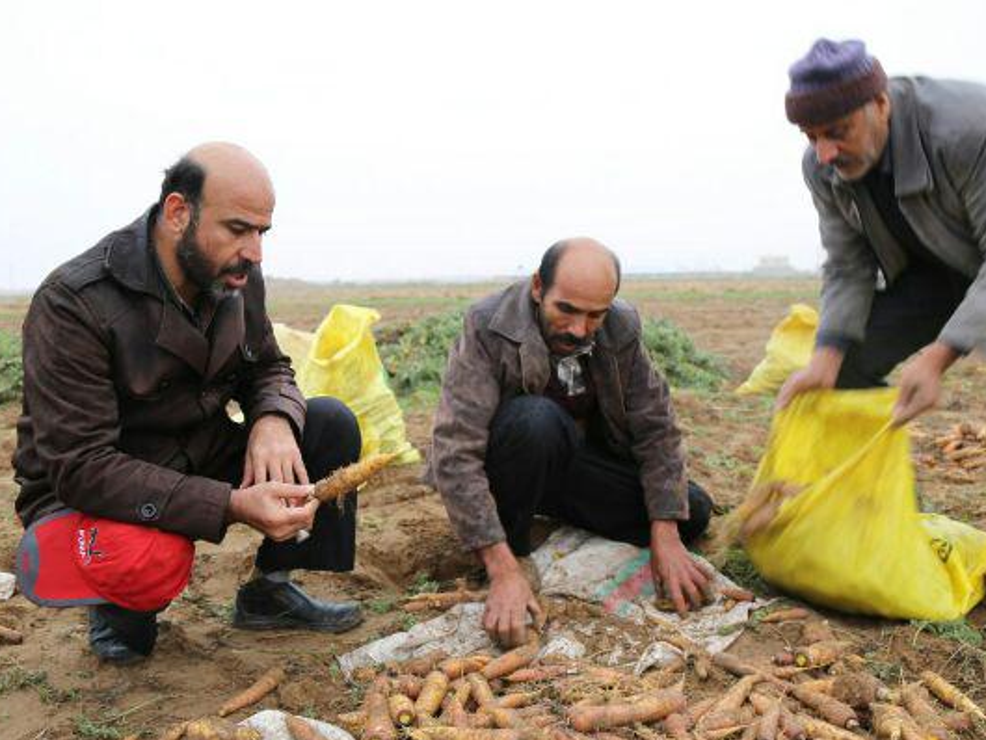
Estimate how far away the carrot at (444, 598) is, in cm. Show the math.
Opposite edges: (401, 605), (487, 594)
True span ~ 32.7 cm
Apparent span = sqrt((487 - 401)**2 + (605 - 594)**2) = 87 px
Focal length ~ 870 px
Distance = focal length * true span / apparent span = 870 * 32.7 / 87 = 327.0 cm
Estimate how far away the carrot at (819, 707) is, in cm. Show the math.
Opposite edges: (788, 689), (858, 724)
True span ~ 22.3 cm
Apparent span = sqrt((858 - 788)**2 + (724 - 689)**2) = 78 px
Distance = focal length * true span / apparent span = 870 * 22.3 / 78 = 248.7 cm
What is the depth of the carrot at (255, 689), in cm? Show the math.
Opposite edges: (221, 717), (285, 670)
True span ~ 24.3 cm
Apparent span = sqrt((285 - 221)**2 + (717 - 670)**2) = 79 px
Distance = focal length * true span / apparent span = 870 * 24.3 / 79 = 267.6 cm
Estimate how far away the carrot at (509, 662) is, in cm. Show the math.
Opposite edges: (482, 675), (538, 646)
True span ~ 20.6 cm
Apparent span = sqrt((538 - 482)**2 + (675 - 646)**2) = 63 px
Distance = focal length * true span / apparent span = 870 * 20.6 / 63 = 284.5 cm
